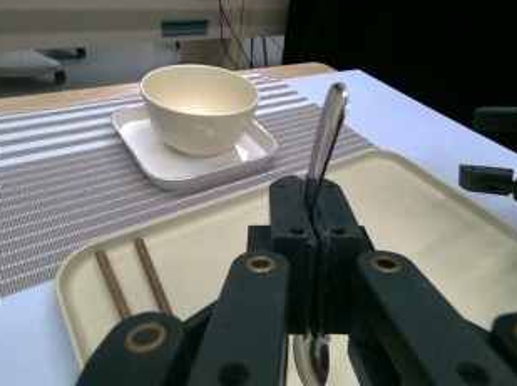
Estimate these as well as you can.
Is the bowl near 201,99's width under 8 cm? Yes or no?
No.
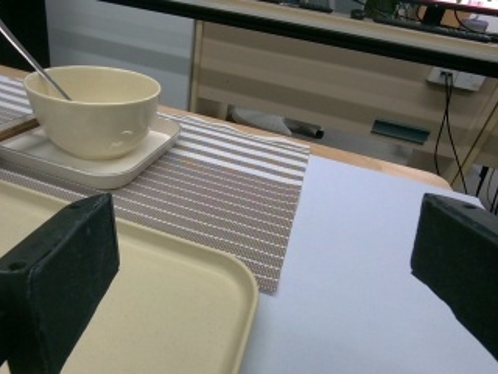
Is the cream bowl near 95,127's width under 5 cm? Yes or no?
No.
